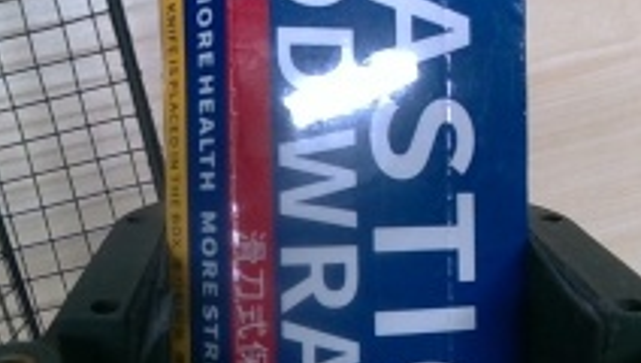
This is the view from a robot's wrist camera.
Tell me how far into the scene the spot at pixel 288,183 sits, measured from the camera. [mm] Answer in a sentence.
The range from the camera to the spot at pixel 288,183 is 82 millimetres.
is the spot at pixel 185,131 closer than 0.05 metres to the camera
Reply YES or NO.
NO
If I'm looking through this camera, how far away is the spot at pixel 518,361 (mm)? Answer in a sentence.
The range from the camera to the spot at pixel 518,361 is 90 millimetres.
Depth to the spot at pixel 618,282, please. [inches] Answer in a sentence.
The spot at pixel 618,282 is at a depth of 3.2 inches.
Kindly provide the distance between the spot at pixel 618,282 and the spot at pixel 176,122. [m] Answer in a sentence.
The distance from the spot at pixel 618,282 to the spot at pixel 176,122 is 0.058 metres.
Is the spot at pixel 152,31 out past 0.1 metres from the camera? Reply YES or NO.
YES
